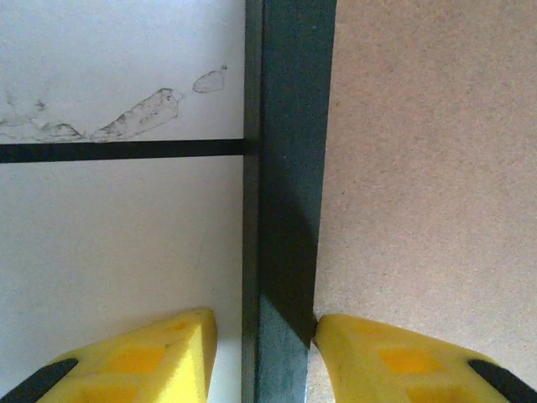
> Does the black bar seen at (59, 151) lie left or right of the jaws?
Left, judging by the image.
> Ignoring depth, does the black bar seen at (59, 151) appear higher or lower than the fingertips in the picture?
In the picture, the black bar seen at (59, 151) appears higher than the fingertips.
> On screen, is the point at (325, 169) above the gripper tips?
Yes.
